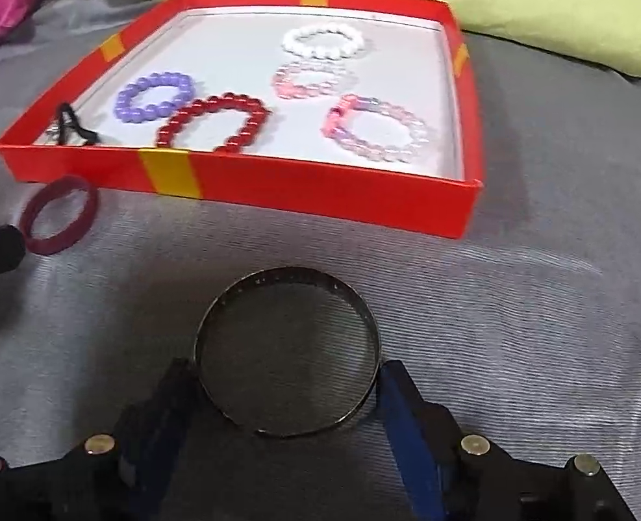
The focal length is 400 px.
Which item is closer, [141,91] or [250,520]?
[250,520]

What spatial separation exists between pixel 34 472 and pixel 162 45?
34.3 cm

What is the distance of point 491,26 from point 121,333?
1.290 feet

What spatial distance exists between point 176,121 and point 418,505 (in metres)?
0.211

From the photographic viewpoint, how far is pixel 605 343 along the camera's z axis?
0.133 m

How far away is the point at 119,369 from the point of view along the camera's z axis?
0.418ft

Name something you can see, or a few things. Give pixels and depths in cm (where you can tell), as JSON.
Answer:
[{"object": "dark metal bangle", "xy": [286, 353]}, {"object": "red tray", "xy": [307, 189], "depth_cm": 15.8}, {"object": "dark red bangle", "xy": [59, 216]}]

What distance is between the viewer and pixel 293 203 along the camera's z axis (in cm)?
16.7

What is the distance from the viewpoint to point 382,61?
0.848 ft

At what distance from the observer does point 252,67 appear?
0.826 ft

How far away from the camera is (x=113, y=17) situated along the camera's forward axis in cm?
40.7

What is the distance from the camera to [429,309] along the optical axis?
14.3 cm

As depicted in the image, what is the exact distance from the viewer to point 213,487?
107mm

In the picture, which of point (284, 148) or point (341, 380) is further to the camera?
point (284, 148)

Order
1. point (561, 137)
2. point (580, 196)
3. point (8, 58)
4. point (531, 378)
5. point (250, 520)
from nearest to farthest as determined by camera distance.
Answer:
point (250, 520), point (531, 378), point (580, 196), point (561, 137), point (8, 58)

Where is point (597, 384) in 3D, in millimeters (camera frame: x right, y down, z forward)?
(109, 47, 122)

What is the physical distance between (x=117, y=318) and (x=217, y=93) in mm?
159

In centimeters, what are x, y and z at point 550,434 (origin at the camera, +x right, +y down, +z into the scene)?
(8.1, 6.0, 11.3)
